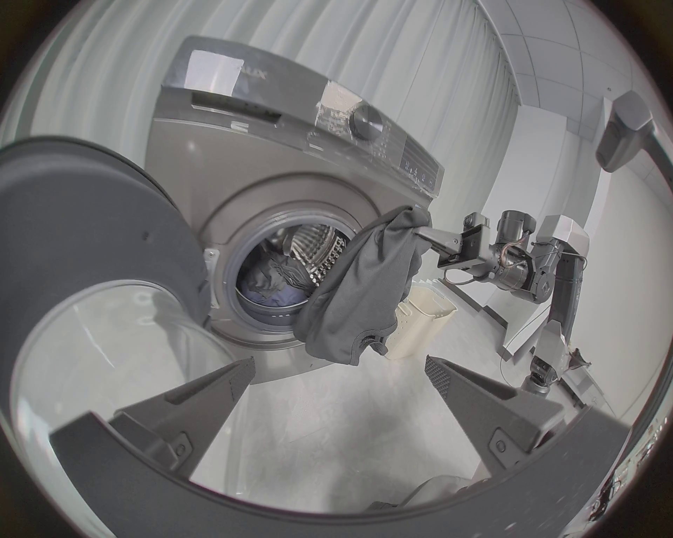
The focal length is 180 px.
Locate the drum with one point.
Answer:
(315, 245)

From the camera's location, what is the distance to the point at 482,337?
1.45 metres

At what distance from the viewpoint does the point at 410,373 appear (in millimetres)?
844

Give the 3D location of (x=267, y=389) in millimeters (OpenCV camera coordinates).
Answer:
(-249, 440, 558)

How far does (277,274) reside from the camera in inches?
21.00

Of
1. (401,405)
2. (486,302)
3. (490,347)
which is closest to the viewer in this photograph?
(401,405)

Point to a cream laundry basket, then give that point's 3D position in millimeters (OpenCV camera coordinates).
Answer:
(420, 315), at (364, 205, 730)

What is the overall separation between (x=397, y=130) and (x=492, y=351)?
199.5 centimetres

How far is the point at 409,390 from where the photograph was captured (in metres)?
0.74

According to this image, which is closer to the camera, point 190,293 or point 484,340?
point 190,293

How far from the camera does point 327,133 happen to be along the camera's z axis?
0.23m

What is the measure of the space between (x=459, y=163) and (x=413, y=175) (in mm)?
1381

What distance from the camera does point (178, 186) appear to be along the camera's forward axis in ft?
0.60

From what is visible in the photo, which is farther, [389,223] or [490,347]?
[490,347]

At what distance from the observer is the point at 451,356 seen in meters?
1.06

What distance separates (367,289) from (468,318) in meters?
2.10

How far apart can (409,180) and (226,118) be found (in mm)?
353

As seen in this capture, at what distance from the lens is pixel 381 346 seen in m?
0.26

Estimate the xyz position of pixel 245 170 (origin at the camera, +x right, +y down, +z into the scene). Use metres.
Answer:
(-0.126, -0.135, 0.219)
